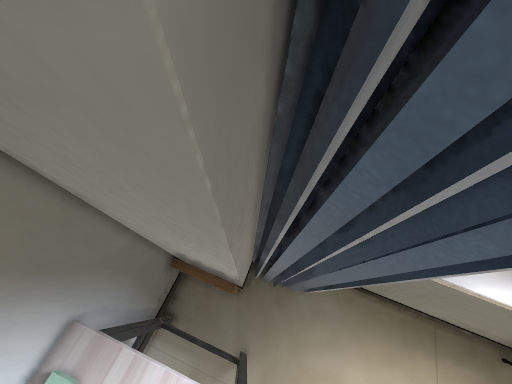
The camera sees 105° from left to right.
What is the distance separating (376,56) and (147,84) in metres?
0.119

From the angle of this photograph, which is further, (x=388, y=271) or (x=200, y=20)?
(x=388, y=271)

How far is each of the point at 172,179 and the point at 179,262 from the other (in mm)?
1037

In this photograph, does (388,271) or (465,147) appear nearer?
(465,147)

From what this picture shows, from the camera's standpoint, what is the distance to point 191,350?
1146 millimetres

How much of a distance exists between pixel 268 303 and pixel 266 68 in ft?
4.532

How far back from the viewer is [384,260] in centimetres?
39.1

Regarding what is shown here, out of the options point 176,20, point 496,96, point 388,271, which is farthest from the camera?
point 388,271

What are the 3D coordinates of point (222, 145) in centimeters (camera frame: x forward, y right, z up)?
(13.3, -2.2, 3.1)

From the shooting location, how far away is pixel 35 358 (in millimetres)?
512

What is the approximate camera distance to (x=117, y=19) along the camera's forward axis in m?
0.058

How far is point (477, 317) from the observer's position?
952 mm

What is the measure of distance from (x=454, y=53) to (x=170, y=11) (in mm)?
145

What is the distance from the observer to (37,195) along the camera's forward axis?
1.290 ft

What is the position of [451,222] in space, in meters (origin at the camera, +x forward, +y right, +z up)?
(0.219, 0.215, -0.034)

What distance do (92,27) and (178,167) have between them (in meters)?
0.074

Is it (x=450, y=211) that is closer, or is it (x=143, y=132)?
(x=143, y=132)

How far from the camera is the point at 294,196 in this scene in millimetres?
286

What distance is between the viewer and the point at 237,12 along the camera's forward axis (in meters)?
0.093

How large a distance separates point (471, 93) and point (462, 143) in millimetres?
63

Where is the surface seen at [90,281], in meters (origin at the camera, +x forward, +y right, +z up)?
(0.598, -0.497, -0.269)

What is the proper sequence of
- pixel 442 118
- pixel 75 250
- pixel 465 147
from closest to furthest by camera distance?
pixel 442 118
pixel 465 147
pixel 75 250

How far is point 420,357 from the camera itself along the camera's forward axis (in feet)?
3.865
